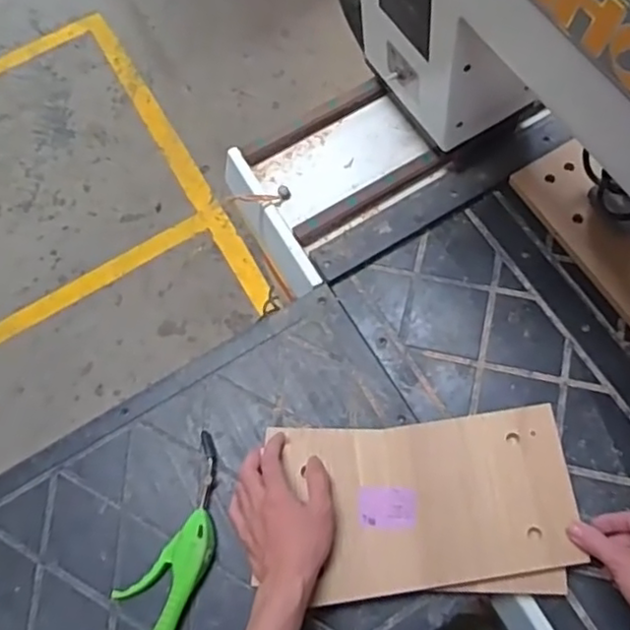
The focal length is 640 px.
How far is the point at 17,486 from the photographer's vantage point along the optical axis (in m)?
0.786

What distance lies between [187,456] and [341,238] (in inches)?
12.71

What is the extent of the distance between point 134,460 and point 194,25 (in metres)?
1.619

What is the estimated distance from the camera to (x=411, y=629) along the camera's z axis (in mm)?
677

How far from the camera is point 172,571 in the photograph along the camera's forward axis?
0.711 meters

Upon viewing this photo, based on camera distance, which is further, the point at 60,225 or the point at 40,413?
the point at 60,225

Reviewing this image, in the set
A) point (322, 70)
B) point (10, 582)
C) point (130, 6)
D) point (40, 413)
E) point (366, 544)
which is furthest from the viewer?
point (130, 6)

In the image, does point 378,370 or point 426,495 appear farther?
point 378,370

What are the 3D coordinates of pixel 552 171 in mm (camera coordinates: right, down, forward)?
(312, -188, 808)

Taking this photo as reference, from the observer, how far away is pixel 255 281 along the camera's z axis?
1656 millimetres

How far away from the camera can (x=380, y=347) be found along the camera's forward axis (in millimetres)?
782

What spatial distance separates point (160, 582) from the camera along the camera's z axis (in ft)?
2.381

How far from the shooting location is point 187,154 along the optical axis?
1820 millimetres

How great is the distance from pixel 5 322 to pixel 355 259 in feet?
4.099

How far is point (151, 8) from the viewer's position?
6.700ft

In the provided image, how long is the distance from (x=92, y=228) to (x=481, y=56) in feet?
4.503

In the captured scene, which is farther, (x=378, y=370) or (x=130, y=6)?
(x=130, y=6)

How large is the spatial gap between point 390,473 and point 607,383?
10.94 inches

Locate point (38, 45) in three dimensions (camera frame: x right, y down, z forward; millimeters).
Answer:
(-843, -831, 2039)

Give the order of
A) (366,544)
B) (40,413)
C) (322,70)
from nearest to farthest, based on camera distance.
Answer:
1. (366,544)
2. (40,413)
3. (322,70)

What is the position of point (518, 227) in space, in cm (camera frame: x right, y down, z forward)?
(26.7, -11.4, 81.6)

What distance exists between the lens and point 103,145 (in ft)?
6.170

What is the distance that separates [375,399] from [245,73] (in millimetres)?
1404
